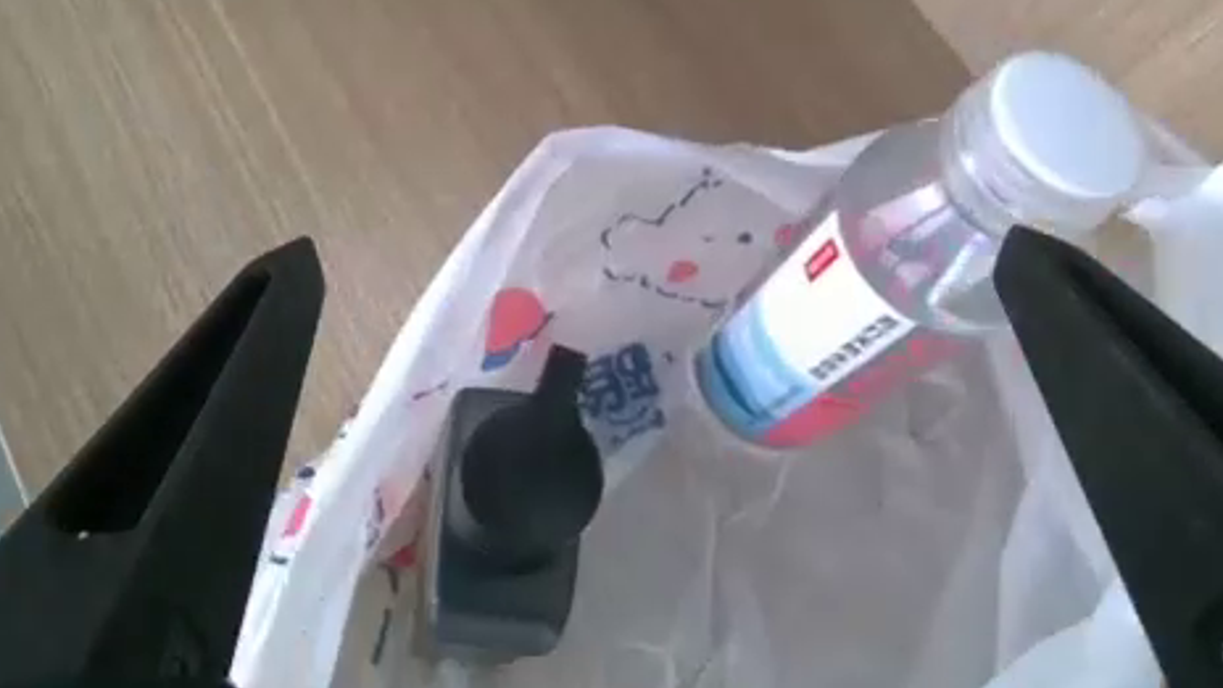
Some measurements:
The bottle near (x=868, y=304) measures 48 millimeters across.
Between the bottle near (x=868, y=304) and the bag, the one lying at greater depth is the bag.
